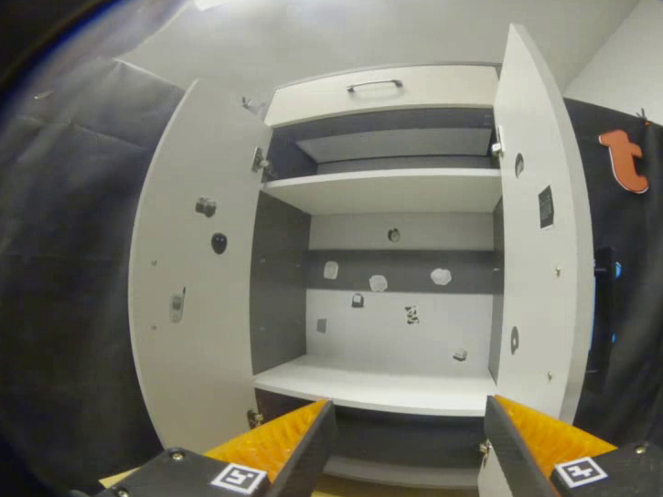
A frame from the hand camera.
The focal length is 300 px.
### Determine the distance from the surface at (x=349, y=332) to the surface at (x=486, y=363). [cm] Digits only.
39.9

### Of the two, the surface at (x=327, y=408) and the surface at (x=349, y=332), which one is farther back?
surface at (x=349, y=332)

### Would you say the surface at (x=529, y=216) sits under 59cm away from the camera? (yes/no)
yes

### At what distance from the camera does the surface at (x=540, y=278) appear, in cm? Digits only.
23.4

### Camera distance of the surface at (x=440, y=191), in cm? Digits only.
57.6

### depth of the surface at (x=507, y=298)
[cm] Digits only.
38.3

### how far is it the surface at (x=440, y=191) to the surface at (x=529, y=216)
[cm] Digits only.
30.9

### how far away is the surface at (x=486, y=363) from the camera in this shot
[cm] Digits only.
63.6

